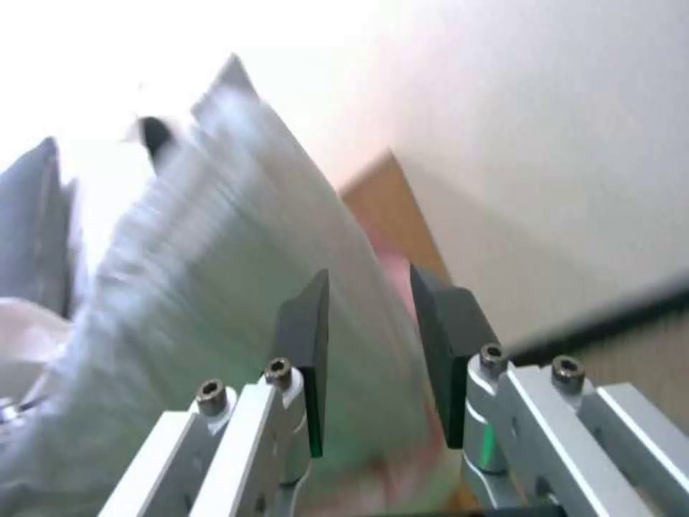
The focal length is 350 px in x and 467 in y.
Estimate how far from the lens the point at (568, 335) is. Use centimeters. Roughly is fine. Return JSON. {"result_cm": 68}
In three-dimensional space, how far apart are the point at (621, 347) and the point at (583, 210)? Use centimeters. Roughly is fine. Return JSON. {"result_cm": 20}
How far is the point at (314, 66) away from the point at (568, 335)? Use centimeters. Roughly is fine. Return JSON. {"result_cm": 65}
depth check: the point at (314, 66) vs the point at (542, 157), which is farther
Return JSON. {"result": "point at (314, 66)"}
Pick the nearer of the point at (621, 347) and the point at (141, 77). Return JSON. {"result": "point at (621, 347)"}
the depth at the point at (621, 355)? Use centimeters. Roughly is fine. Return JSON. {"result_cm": 60}
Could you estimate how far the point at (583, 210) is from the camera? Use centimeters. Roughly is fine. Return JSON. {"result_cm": 61}
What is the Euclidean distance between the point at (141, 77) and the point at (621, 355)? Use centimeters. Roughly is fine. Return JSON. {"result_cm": 115}
